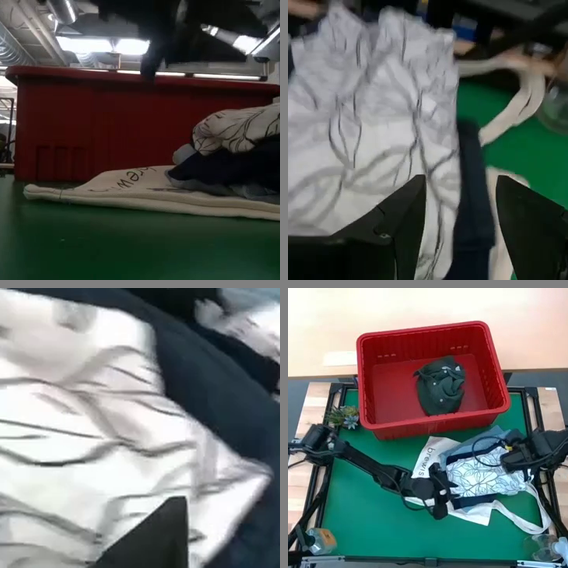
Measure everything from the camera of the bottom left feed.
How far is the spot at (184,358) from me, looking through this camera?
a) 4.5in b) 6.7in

b

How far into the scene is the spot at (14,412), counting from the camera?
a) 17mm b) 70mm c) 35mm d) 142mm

d

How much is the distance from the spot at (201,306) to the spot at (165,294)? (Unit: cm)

1.6cm

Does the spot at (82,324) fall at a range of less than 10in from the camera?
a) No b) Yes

b

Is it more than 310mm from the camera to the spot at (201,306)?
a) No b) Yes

a

